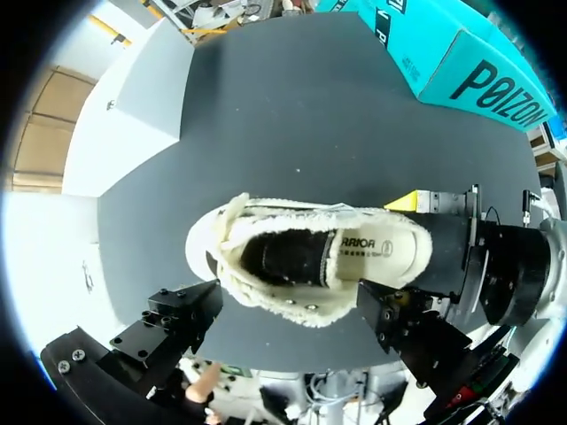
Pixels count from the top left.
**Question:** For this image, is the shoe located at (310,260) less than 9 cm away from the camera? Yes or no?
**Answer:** No.

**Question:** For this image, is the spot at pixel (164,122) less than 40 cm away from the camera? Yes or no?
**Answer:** Yes.

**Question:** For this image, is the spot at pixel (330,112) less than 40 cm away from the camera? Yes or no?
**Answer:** Yes.

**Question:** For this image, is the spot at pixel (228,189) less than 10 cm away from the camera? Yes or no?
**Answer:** No.

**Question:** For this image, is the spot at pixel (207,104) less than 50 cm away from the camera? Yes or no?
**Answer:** Yes.

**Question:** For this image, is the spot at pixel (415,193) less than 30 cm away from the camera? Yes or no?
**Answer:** Yes.

